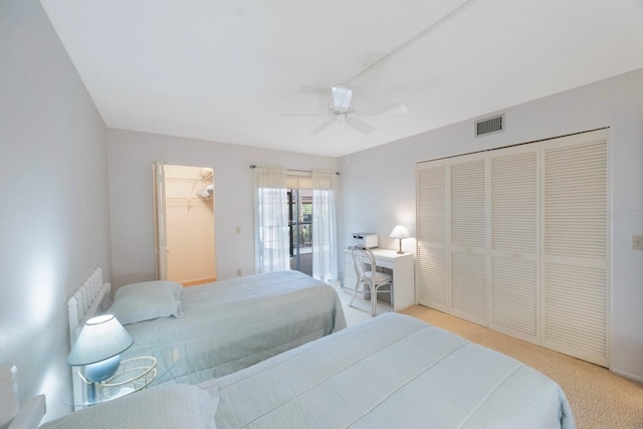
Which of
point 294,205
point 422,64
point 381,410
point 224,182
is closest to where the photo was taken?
point 381,410

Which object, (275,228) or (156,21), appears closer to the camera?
(156,21)

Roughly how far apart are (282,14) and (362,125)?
126 centimetres

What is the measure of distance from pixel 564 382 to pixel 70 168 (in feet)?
13.2

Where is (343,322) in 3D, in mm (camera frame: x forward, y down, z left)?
(2559, 1085, -218)

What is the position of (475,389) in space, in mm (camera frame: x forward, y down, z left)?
(1154, 796, -702)

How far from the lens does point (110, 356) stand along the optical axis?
1.28m

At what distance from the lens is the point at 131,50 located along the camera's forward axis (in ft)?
5.38

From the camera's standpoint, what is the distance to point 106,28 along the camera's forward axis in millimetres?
1437

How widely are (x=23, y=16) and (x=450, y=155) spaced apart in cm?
366

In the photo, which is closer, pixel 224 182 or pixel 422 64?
pixel 422 64

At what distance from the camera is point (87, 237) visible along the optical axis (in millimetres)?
2020

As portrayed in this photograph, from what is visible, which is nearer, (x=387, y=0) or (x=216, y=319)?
(x=387, y=0)

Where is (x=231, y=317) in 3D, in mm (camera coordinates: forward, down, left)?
(2113, 863, 750)

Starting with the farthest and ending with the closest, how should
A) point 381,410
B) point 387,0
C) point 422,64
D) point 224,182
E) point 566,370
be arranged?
point 224,182 → point 566,370 → point 422,64 → point 387,0 → point 381,410

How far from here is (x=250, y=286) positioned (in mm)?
2725

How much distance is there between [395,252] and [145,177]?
3.64m

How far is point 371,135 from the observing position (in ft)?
11.9

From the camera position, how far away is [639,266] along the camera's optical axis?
2023 millimetres

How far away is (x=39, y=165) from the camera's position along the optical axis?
3.94 feet

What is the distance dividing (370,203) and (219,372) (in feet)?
10.7

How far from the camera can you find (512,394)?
1.14 meters

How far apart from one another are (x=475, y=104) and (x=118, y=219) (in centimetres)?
429
